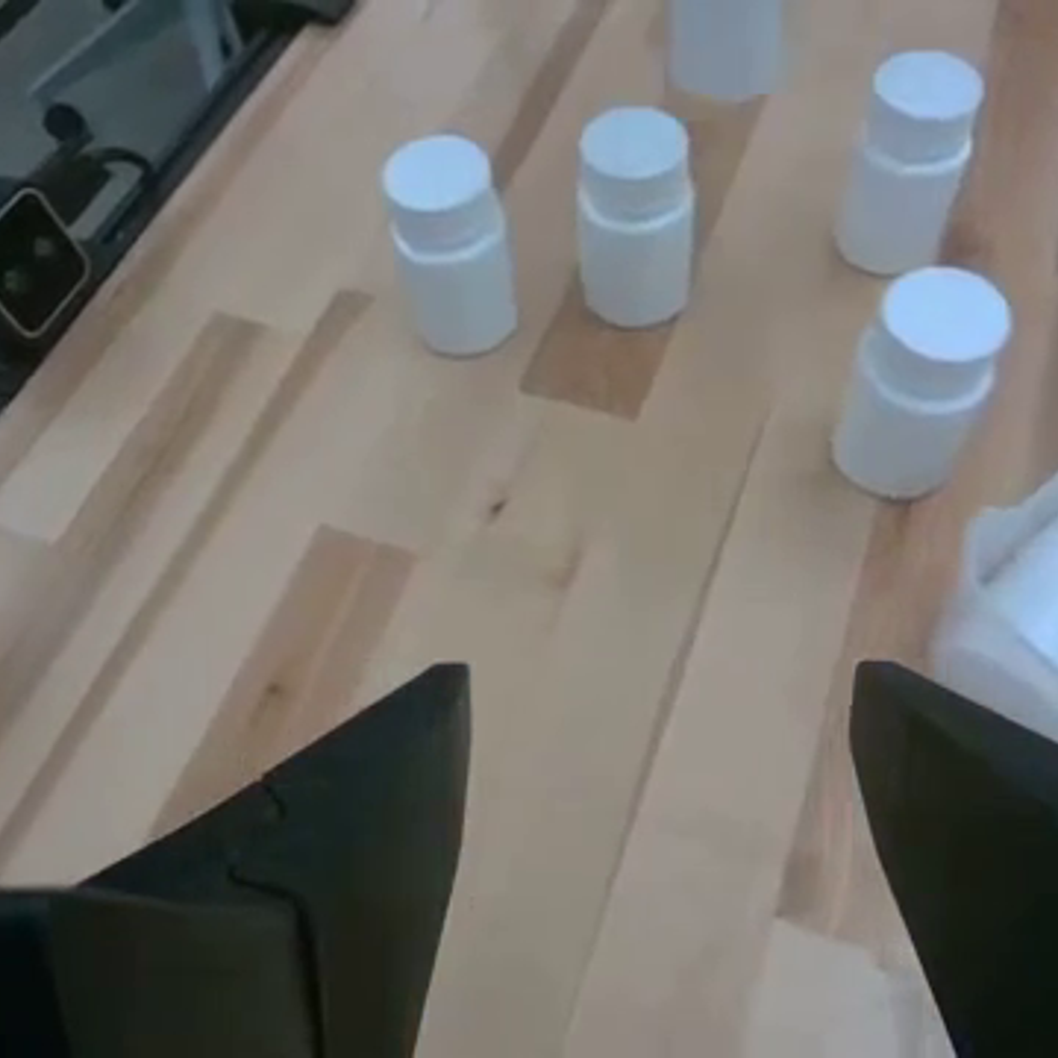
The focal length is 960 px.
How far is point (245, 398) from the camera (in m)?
0.36
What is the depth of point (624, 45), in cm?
44.8
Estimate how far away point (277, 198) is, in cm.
41.0
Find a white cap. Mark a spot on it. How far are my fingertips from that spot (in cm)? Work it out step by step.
Where the fingertips would meet: pixel (667, 697), depth ~ 10.9 cm
White cap: pixel (927, 86), depth ~ 31.5 cm
Ahead = object depth - fingertip depth = 31.5 - 10.9 = 20.6 cm
Right of the fingertips ~ 10.7 cm
Down from the fingertips ~ -16.8 cm
Distance = sqrt(ahead**2 + right**2 + down**2) = sqrt(20.6**2 + 10.7**2 + (-16.8)**2) = 28.7 cm
